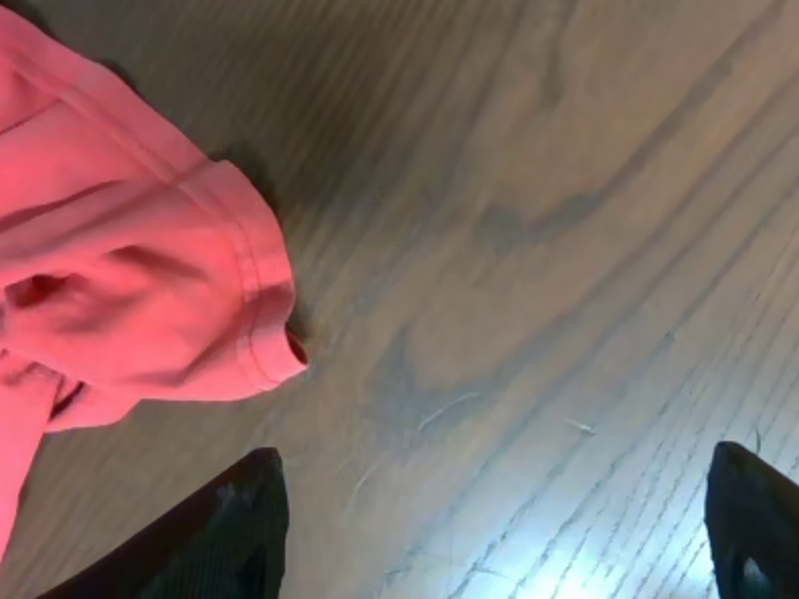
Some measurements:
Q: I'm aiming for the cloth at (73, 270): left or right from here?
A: Left.
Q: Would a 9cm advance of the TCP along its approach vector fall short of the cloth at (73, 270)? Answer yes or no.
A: Yes.
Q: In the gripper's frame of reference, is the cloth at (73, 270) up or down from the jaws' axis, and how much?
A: Down: 2.5cm.
